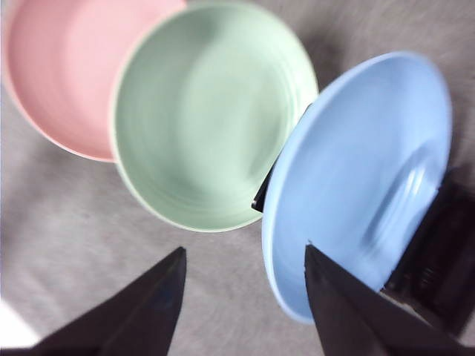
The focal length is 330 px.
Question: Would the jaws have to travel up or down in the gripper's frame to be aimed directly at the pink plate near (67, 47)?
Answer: Up

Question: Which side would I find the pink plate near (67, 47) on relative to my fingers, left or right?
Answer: Left

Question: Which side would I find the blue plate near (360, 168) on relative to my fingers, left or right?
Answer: Right

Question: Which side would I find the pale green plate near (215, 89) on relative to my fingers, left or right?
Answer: Left

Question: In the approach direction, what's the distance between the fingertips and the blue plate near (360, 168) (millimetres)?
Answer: 139 mm

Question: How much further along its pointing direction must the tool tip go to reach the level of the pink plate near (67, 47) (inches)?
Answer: 10.2 in

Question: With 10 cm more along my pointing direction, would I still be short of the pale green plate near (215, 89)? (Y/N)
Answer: Y

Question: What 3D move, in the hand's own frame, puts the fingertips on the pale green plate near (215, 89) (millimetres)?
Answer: 25 mm left; 37 mm up; 204 mm forward

